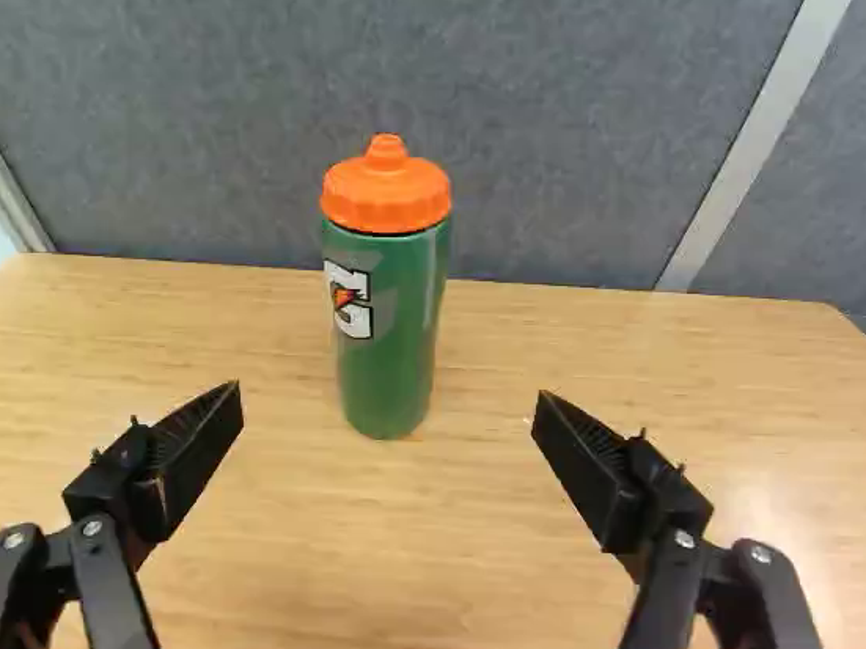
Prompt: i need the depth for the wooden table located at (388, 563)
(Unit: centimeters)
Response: 23.3

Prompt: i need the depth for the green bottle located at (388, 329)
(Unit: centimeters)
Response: 21.9

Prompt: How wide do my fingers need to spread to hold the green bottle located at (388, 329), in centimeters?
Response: 6.7

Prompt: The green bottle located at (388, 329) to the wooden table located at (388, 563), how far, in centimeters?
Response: 14.8

